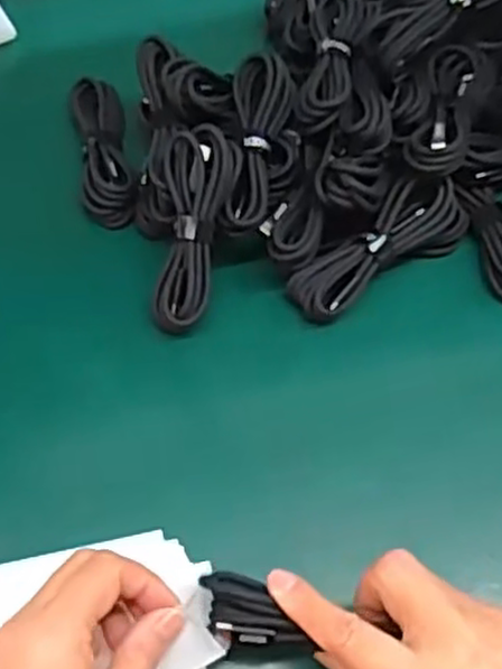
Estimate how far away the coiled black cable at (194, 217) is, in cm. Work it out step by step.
Edges: (202, 125), (186, 332)
Real span ≈ 11.6 cm
Span in the image = √((202 - 186)² + (332 - 125)²) = 208 px
Focal length ≈ 800 px
Distance = focal length × real span / span in the image = 800 × 11.6 / 208 = 44.6 cm
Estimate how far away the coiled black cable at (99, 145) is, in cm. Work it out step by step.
Edges: (93, 78), (114, 230)
Real span ≈ 9.7 cm
Span in the image = √((114 - 93)² + (230 - 78)²) = 153 px
Distance = focal length × real span / span in the image = 800 × 9.7 / 153 = 50.7 cm
